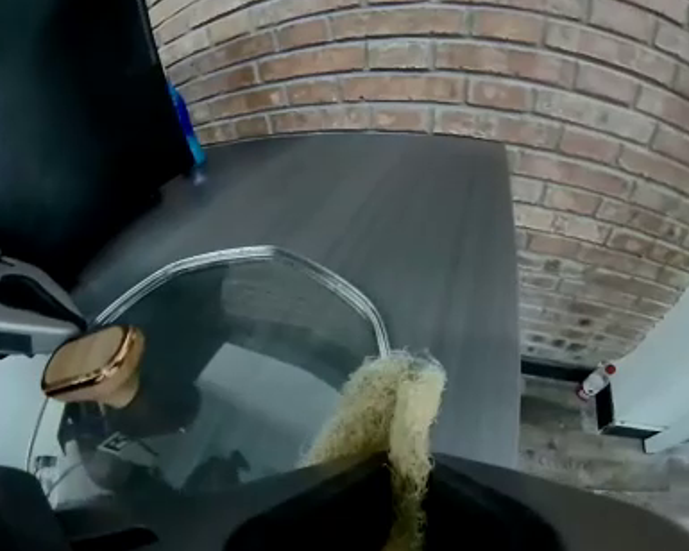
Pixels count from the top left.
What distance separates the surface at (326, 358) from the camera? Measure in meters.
0.160 meters
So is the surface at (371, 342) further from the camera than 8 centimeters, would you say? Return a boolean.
True
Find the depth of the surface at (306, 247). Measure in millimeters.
257 millimeters
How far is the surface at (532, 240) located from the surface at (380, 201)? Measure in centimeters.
44.9 centimeters
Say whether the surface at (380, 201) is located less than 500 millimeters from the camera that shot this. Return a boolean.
True
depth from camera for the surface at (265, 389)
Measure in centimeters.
15.3 centimeters
